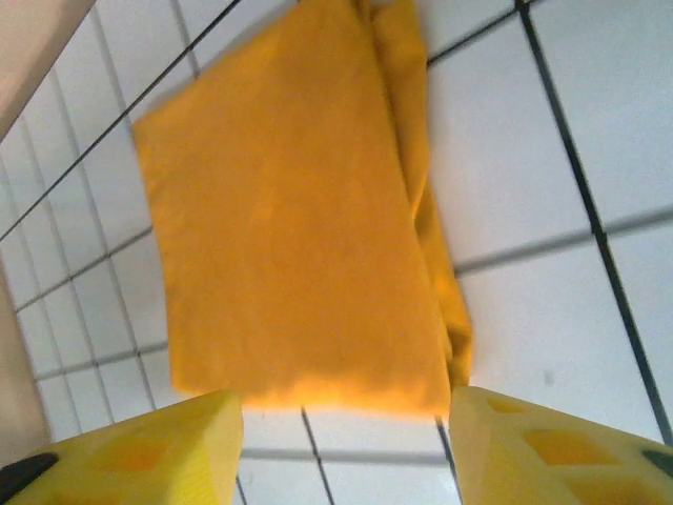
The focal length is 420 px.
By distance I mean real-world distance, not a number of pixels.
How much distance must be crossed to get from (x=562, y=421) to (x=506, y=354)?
13.6 cm

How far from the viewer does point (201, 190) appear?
27.7 cm

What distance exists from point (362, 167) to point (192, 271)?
0.16 meters

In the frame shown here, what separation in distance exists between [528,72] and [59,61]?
434 millimetres

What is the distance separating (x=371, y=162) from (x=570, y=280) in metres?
0.10

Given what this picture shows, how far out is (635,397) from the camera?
171mm

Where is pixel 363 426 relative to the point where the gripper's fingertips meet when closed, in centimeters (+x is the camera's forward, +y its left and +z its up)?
(16.4, -1.5, -7.1)

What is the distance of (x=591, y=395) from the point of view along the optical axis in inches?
7.12

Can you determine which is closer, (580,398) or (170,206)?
(580,398)

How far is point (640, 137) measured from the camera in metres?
0.16

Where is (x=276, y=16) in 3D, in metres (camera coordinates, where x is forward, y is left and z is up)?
(0.245, 0.036, 0.143)

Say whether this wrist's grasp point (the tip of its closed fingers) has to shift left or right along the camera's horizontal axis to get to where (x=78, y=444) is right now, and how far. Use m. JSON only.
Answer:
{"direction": "left", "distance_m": 0.044}

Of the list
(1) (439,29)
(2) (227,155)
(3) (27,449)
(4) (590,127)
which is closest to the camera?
(4) (590,127)

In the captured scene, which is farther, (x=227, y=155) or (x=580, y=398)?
(x=227, y=155)

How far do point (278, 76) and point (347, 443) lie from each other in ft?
0.74

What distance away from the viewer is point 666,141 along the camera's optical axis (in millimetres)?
153

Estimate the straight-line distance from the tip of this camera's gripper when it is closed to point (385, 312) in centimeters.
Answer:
10.4

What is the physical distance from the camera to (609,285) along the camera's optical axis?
171mm

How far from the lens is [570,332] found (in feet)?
0.60

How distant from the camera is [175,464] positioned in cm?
6.1

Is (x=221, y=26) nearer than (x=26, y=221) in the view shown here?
Yes

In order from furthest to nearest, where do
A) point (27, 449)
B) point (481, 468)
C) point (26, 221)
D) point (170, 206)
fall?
1. point (27, 449)
2. point (26, 221)
3. point (170, 206)
4. point (481, 468)

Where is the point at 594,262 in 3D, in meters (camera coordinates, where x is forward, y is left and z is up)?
(0.172, -0.108, -0.002)

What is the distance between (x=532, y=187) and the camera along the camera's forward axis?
0.18 meters

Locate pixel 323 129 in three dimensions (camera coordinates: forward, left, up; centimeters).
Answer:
(20.7, 0.6, 6.3)

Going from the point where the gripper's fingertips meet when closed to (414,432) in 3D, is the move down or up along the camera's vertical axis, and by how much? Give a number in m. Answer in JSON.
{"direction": "down", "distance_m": 0.066}

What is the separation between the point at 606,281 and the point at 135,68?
35.9cm
